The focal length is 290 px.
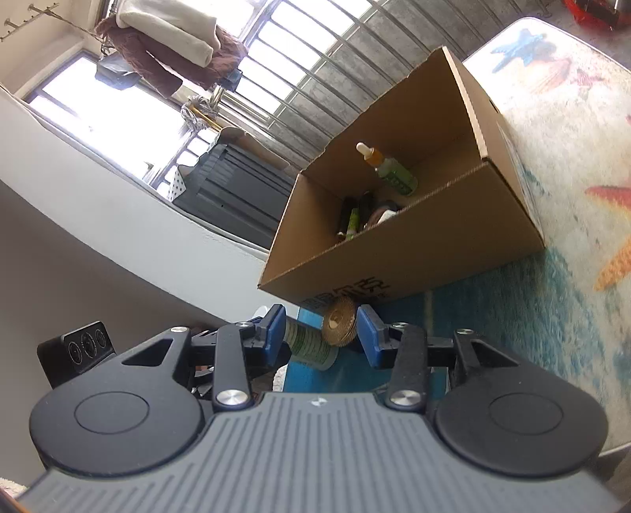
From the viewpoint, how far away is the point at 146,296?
1.005 m

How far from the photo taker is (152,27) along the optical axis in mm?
867

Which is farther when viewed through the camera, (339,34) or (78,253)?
(339,34)

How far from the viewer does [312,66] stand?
1517mm

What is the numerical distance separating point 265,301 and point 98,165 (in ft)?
2.812

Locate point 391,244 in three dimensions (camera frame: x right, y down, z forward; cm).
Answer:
(5.5, 0.0, 22.5)

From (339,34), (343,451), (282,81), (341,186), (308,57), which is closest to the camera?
(343,451)

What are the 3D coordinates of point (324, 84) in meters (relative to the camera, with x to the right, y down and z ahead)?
(0.028, -0.970, 1.615)

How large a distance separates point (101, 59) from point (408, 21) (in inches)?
69.98

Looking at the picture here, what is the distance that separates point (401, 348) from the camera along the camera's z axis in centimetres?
8.2

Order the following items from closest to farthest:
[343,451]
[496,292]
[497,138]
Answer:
[343,451], [497,138], [496,292]

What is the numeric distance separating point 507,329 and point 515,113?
255 millimetres

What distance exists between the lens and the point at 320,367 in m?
0.342

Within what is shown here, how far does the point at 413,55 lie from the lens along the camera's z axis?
1314 millimetres

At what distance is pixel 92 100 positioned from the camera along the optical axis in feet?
4.935

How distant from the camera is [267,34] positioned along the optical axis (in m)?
1.366

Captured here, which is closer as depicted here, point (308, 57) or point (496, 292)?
point (496, 292)

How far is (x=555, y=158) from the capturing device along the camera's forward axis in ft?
0.677

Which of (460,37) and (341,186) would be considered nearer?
(341,186)

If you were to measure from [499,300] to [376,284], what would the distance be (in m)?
0.123

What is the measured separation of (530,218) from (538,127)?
0.153m

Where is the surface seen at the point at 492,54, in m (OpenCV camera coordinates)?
(0.288, -0.317, 0.354)

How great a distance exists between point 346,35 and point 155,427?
172.7 centimetres
